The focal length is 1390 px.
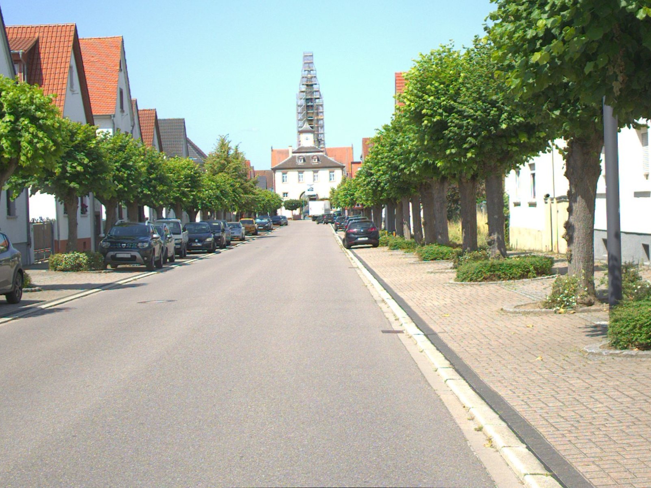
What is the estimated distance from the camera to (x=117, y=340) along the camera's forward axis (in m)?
17.7

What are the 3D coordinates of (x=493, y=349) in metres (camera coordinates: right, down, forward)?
(1.85, 1.16, 15.35)

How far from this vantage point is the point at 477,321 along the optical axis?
19.0 meters

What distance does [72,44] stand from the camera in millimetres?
61850

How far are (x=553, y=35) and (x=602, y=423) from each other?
578cm

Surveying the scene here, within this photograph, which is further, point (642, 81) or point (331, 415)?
point (642, 81)

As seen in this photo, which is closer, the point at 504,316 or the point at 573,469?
the point at 573,469

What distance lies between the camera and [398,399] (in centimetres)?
1178

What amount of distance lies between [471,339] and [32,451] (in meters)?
8.34

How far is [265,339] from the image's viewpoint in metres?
17.2

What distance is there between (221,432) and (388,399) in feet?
7.81

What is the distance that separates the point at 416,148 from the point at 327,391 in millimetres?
23945

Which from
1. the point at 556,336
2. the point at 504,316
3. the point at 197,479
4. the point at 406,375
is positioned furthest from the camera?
the point at 504,316

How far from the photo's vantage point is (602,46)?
1344 cm

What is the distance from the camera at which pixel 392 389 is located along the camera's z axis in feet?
40.6

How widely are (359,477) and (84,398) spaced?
4.16 meters

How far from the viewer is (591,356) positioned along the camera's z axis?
13.9 meters

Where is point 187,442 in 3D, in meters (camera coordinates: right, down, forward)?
(-0.94, 1.34, 9.50)

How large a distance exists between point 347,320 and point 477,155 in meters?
9.86

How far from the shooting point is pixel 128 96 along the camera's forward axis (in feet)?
254

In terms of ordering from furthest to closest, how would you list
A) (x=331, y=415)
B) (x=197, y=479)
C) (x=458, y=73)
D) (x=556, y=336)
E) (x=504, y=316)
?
(x=458, y=73), (x=504, y=316), (x=556, y=336), (x=331, y=415), (x=197, y=479)

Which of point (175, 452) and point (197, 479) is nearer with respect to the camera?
point (197, 479)

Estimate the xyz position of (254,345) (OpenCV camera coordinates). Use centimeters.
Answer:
(-84, 119, 1649)
